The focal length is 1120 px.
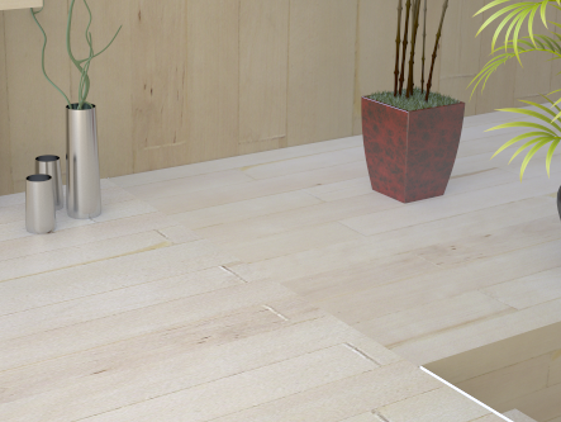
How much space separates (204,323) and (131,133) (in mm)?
1046

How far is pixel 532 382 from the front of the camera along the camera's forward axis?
7.76 feet

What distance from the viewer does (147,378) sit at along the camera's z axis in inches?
81.9

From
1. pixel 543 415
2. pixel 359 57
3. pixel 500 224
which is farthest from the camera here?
pixel 359 57

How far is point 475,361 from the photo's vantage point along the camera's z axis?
225cm

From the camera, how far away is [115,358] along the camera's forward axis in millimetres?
2154

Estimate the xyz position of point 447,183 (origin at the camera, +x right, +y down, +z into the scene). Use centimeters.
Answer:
(46, -8, 311)

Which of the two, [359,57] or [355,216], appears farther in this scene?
[359,57]

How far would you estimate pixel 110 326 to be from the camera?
2284mm

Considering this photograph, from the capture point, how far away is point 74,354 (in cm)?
216

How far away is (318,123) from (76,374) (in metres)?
1.69

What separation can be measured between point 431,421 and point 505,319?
47 cm

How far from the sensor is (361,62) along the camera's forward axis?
361cm

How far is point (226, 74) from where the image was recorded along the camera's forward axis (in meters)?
3.33

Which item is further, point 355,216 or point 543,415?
point 355,216

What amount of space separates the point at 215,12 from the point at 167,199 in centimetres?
60

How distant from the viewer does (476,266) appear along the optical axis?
104 inches

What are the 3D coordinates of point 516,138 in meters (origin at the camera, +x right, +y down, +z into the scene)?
(0.52, -0.16, 2.48)

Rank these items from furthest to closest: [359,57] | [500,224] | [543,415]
1. [359,57]
2. [500,224]
3. [543,415]

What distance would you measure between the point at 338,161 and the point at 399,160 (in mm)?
428

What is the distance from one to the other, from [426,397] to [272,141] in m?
1.59

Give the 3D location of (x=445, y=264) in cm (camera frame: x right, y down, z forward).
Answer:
(38, 12, 264)

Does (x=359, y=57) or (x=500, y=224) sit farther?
(x=359, y=57)
